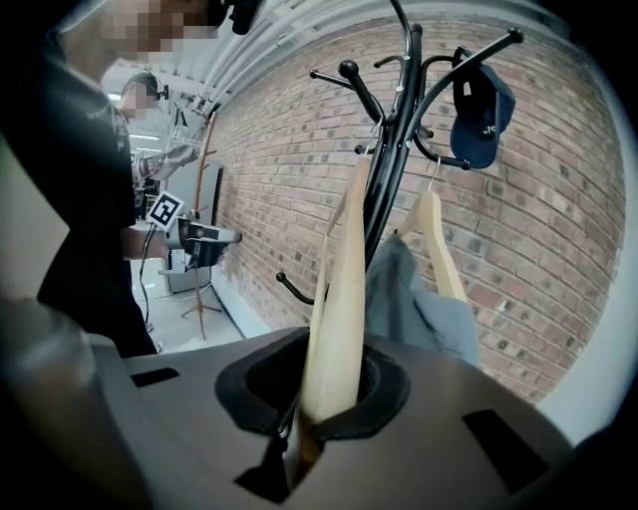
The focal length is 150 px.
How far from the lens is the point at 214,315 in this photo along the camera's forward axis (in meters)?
1.326

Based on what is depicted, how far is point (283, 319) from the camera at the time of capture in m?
0.852

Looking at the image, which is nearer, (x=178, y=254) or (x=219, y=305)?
(x=178, y=254)

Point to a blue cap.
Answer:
(479,111)

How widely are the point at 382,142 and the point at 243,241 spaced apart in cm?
111.8

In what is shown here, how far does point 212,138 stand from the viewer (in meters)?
1.755

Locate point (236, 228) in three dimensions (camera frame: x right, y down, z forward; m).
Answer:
(-0.669, -0.192, 1.147)

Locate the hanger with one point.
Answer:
(343, 300)

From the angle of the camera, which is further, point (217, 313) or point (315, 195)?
point (217, 313)

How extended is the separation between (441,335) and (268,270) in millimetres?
912

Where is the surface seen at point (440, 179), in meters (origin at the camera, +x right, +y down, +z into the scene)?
(0.361, -0.213, 0.347)

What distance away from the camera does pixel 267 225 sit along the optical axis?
870 mm

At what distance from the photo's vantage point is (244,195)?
1.036 m

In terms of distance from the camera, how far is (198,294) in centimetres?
108.2

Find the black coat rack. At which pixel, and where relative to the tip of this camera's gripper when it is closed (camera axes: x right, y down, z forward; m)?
(393, 168), offset (0.115, -0.172, 0.080)

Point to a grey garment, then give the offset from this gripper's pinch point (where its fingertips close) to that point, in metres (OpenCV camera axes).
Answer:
(419, 300), offset (0.087, -0.014, -0.003)

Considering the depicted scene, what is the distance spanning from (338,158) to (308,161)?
0.537ft

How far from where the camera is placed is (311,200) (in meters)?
0.651

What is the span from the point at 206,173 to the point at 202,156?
60.7 centimetres

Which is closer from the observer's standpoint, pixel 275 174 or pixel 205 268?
pixel 275 174

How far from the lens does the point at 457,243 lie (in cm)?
33.8
